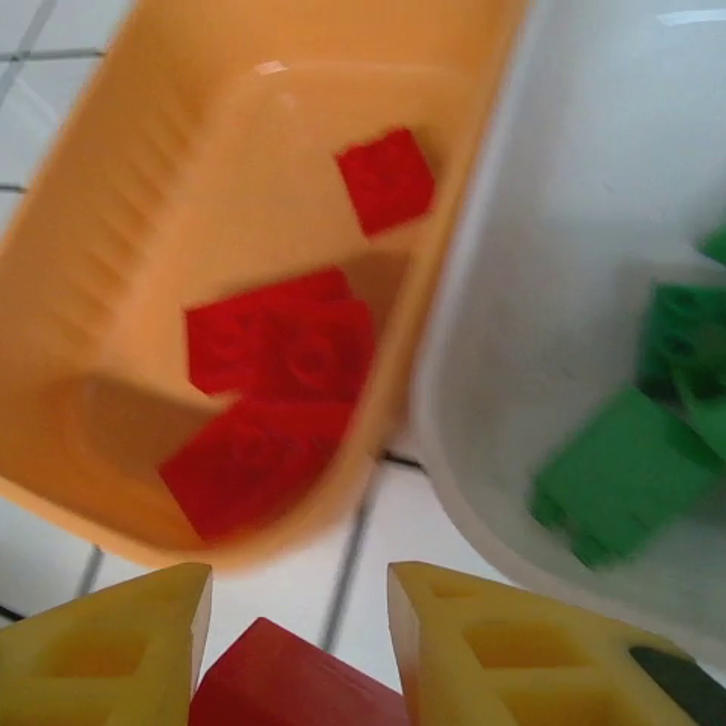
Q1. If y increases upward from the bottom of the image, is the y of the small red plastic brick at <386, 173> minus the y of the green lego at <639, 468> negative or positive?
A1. positive

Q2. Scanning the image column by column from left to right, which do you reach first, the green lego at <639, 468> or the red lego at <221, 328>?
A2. the red lego

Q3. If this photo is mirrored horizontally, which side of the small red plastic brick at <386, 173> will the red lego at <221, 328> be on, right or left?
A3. right

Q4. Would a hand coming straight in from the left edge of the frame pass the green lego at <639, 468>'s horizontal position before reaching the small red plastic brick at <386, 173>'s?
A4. no

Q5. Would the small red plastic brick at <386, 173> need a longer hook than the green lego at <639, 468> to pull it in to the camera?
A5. yes

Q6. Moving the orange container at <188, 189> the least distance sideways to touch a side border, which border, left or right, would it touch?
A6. left

